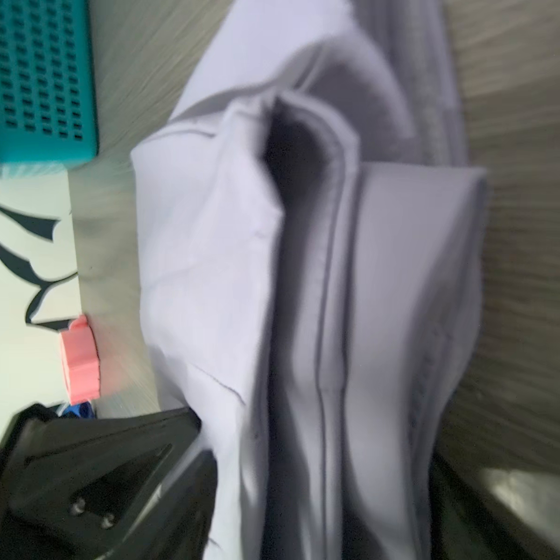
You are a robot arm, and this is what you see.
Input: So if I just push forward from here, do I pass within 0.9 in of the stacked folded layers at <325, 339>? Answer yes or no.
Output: No.
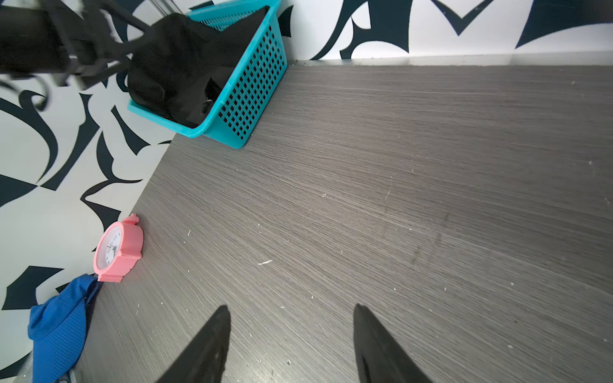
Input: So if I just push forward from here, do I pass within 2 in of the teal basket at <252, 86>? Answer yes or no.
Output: No.
